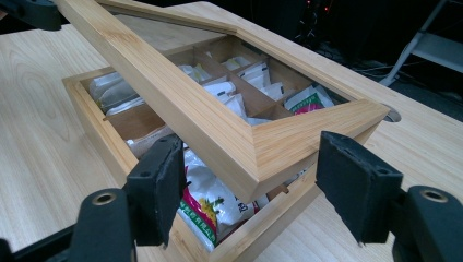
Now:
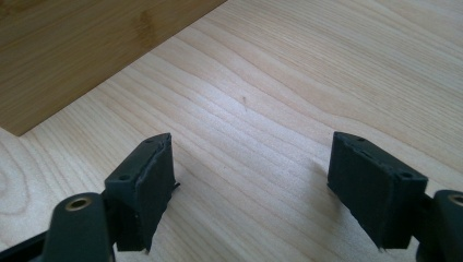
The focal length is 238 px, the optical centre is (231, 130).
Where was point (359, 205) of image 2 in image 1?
on the gripper
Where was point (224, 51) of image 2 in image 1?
[322, 249]
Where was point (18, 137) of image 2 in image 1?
out of view
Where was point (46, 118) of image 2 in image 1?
out of view
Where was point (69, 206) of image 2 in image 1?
on the gripper
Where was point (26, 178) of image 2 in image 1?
out of view
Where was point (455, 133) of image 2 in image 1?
out of view
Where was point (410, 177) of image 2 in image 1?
on the gripper
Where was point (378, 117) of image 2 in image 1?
out of view
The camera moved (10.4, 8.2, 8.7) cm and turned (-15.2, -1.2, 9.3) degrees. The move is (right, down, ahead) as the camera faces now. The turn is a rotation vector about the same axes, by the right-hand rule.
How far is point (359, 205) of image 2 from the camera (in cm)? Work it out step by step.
Match in image 1: it moves with the camera, so can't triangulate
Estimated depth ≈ 7.3 cm
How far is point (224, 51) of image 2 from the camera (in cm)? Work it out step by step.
Match in image 1: (322, 249)
Lens distortion: small
Corrected for the turn = (322, 249) rotated by (15.2, 1.2, -9.3) degrees = (332, 164)
Shift in y = 164 - 51 = 113 px
Pixels from centre = 164 - 130 = 34 px
Depth = (focal length * move down - pixels from centre * move ahead) / shift = (238 * 8.2 - 34 * 8.7) / 113 = (1951.6 - 295.8) / 113 = 1655.8 / 113 = 14.7 cm
